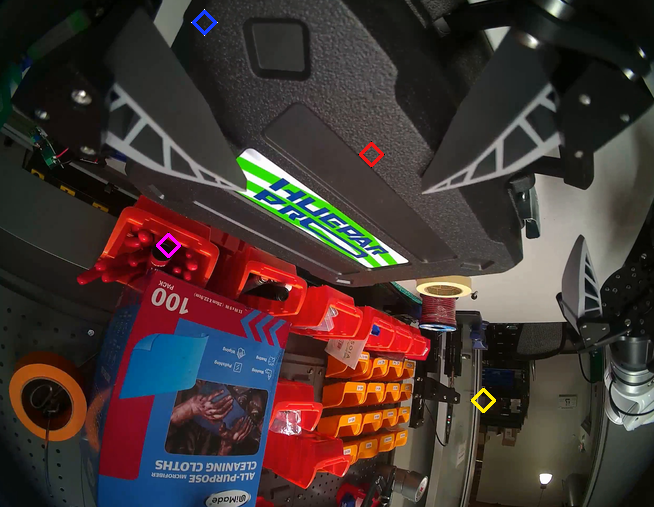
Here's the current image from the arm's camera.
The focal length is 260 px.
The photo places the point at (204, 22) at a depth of 66 mm.
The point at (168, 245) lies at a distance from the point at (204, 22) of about 213 mm.
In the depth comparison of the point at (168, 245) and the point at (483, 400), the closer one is the point at (168, 245).
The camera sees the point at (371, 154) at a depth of 106 mm.
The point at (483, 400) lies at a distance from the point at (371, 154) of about 4725 mm.
